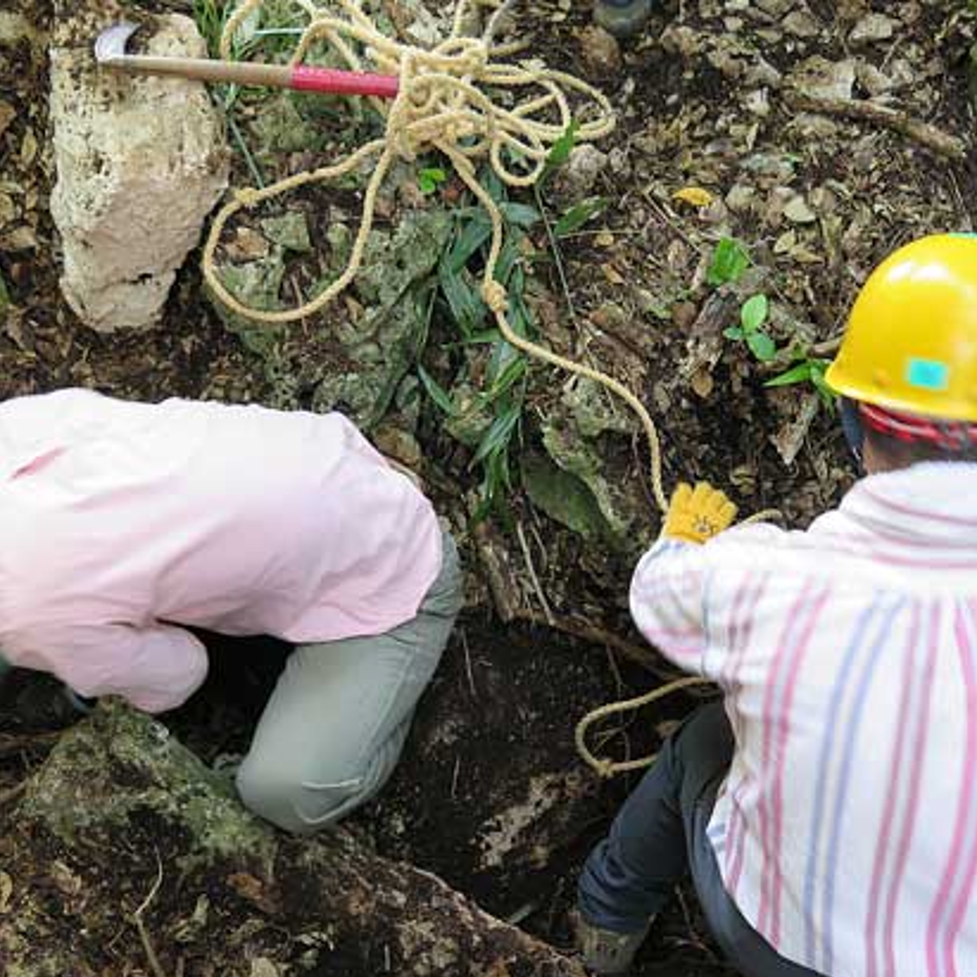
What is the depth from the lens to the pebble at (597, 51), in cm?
306.6
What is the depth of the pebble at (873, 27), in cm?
301.4
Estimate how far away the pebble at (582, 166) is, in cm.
295.9
